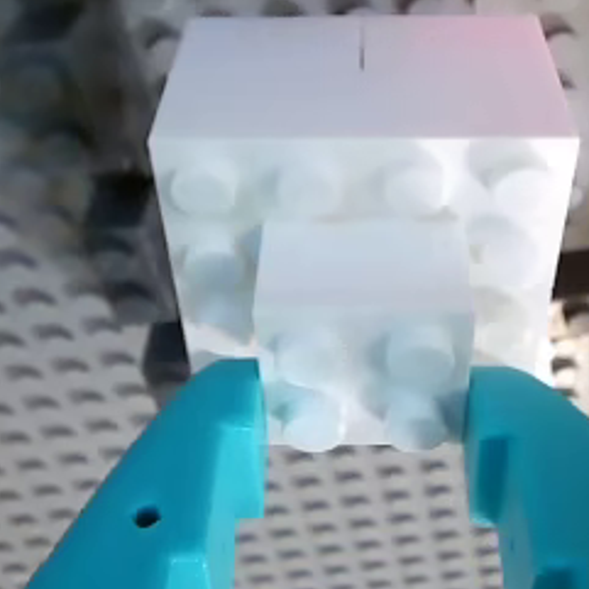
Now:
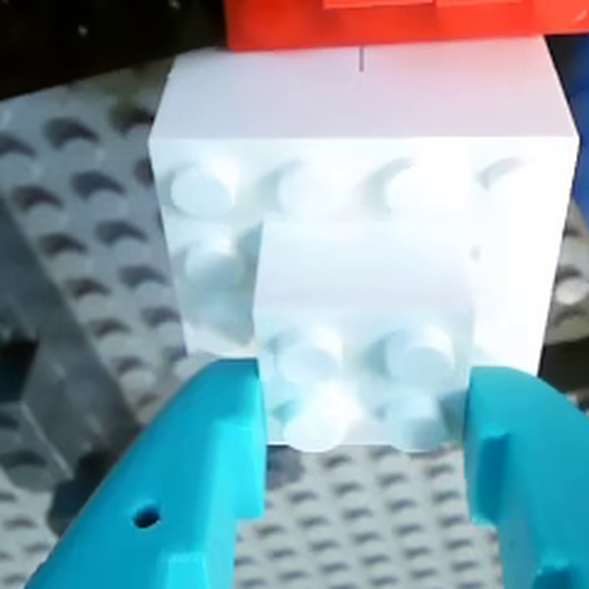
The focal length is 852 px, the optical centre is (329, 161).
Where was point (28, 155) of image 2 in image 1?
out of view
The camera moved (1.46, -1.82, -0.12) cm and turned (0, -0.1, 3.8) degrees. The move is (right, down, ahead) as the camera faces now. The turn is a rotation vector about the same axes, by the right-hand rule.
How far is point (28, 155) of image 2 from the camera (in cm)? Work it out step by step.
Same point in image 1: out of view, so can't triangulate
Depth ≈ 9.8 cm
